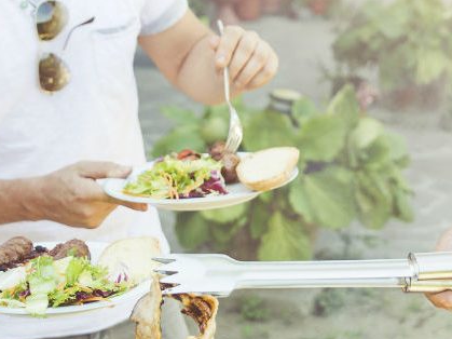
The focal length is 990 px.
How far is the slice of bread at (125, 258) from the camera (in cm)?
161.5
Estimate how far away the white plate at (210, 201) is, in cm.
173.1
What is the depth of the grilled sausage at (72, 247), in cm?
164.6
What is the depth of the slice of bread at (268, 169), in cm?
188.8
